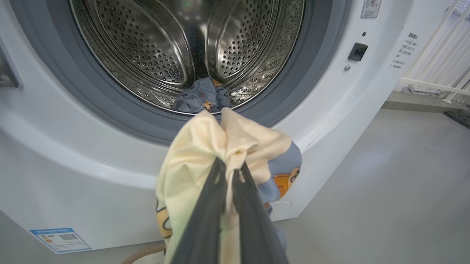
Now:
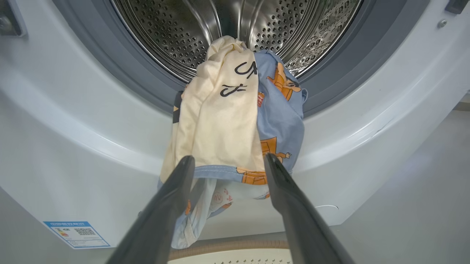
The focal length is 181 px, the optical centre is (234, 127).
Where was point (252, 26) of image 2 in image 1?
[218, 45]
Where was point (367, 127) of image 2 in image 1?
[302, 141]
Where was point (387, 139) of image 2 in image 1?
[317, 149]
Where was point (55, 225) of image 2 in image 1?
[41, 233]
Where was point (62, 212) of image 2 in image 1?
[48, 221]
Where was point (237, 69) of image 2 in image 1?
moved
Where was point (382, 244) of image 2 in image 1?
[331, 232]
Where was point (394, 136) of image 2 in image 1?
[323, 147]
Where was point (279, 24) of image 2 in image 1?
[243, 45]
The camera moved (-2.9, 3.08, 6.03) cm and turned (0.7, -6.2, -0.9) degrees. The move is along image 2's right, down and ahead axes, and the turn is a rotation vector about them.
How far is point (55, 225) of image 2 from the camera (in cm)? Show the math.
Match in image 1: (41, 233)
Lens distortion: too large to triangulate
Estimated depth ≈ 27.0 cm
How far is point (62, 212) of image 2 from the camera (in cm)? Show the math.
Match in image 1: (48, 221)
Lens distortion: too large to triangulate
Estimated depth ≈ 24.8 cm
